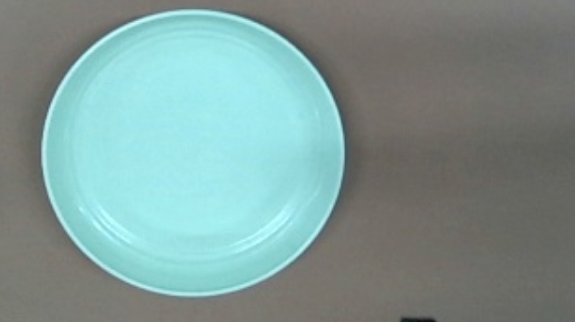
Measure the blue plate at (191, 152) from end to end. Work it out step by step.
True size ≈ 20.2 cm
Opposite edges: (42, 153), (343, 153)
Size in the image = 343 − 42 = 301 px
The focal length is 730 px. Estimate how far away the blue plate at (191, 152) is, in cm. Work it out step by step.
Depth = focal length × true size ÷ size in the image = 730 × 20.2 ÷ 301 = 49.0 cm
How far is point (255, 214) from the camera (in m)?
0.51
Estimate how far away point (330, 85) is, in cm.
50.0
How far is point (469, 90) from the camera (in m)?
0.50
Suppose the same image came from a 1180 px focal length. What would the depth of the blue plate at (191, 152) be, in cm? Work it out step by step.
Depth = focal length × true size ÷ size in the image = 1180 × 20.2 ÷ 301 = 79.2 cm
